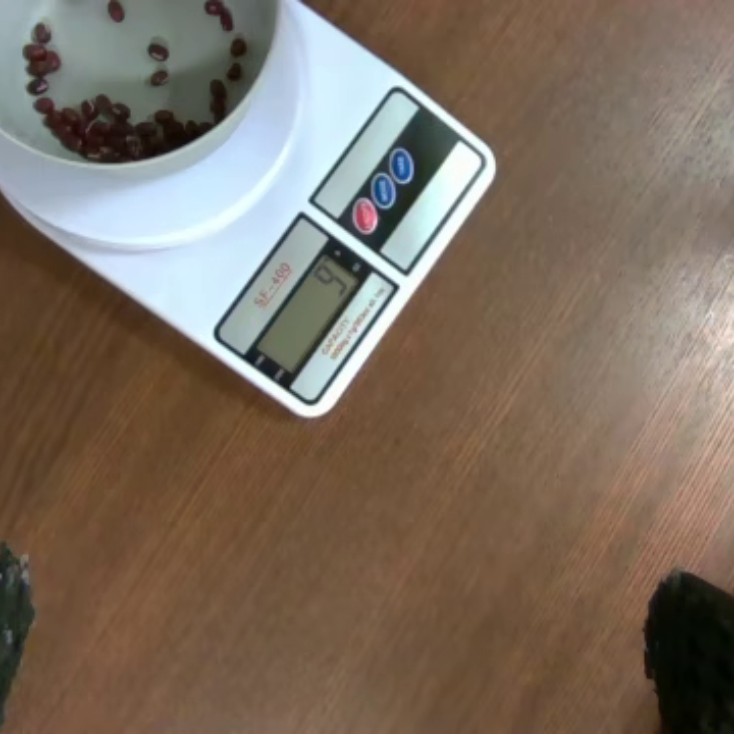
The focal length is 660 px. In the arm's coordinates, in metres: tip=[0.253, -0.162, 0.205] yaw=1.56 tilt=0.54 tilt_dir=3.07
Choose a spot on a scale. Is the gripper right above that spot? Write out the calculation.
Scale: pixel (315, 215)
Going straight down, the gripper lands at: (328, 478)
Gap right in the picture ≈ -0.007 m
Gap up in the picture ≈ 0.119 m
Picture right, in the arm's axes = (cos(yaw), sin(yaw)) = (cos(1.56), sin(1.56)) = (0.011, 1.000)
Picture up, in the arm's axes = (-sin(yaw), cos(yaw)) = (-1.000, 0.011)
Move = gap right · picture right + gap up · picture up = -0.007 · (0.011, 1.000) + 0.119 · (-1.000, 0.011) = (-0.119, -0.006) m
Target = tip + move = (0.253, -0.162) + (-0.119, -0.006) = (0.134, -0.168) m
Distance to move = √((-0.119)² + (-0.006)²) = 0.119 m
Lined up (within 0.02 m)? 0.119 ≥ 0.02, so no
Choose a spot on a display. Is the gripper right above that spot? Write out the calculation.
Display: pixel (329, 286)
Going straight down, the gripper lands at: (328, 478)
Gap right in the picture ≈ -0.001 m
Gap up in the picture ≈ 0.087 m
Picture right, in the arm's axes = (cos(yaw), sin(yaw)) = (cos(1.56), sin(1.56)) = (0.011, 1.000)
Picture up, in the arm's axes = (-sin(yaw), cos(yaw)) = (-1.000, 0.011)
Move = gap right · picture right + gap up · picture up = -0.001 · (0.011, 1.000) + 0.087 · (-1.000, 0.011) = (-0.087, 0.000) m
Target = tip + move = (0.253, -0.162) + (-0.087, 0.000) = (0.166, -0.162) m
Distance to move = √((-0.087)² + 0.000²) = 0.087 m
Lined up (within 0.02 m)? 0.087 ≥ 0.02, so no
